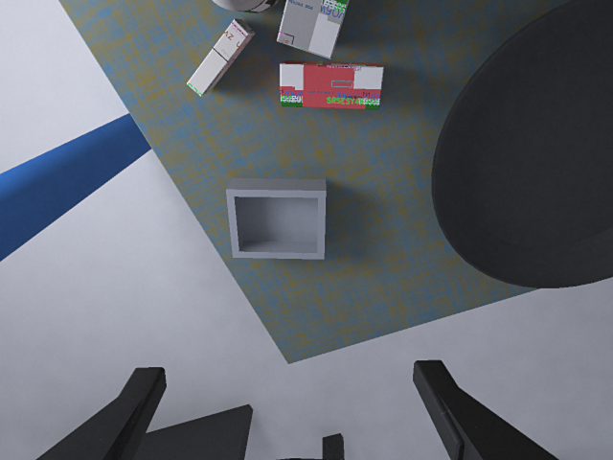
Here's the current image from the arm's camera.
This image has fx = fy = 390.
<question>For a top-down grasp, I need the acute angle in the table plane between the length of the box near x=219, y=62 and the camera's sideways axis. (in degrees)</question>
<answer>Around 47 degrees</answer>
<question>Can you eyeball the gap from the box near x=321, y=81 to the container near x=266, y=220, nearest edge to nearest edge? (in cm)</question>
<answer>Around 7.5 cm</answer>
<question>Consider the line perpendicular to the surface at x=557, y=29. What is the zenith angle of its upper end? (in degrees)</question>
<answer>Around 41 degrees</answer>
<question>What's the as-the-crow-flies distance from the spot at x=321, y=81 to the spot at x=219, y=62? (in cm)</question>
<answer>Around 8.3 cm</answer>
